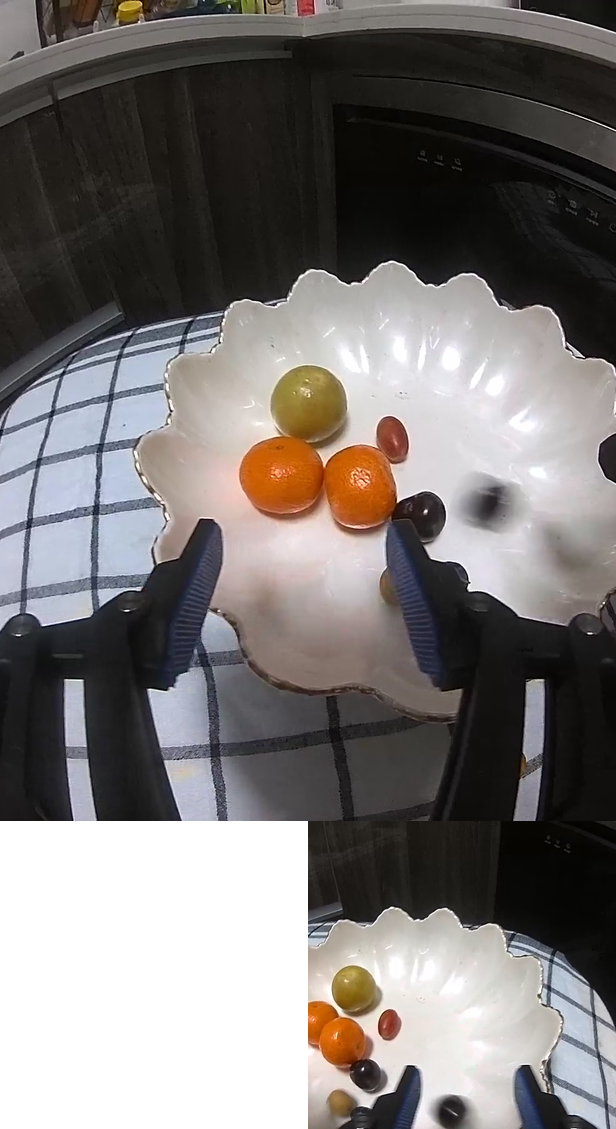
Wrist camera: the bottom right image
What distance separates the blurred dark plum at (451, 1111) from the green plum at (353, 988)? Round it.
6 inches
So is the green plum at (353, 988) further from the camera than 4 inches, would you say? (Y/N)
Y
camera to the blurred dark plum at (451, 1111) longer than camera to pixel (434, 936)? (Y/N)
N
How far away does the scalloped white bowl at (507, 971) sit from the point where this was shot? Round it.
10 inches
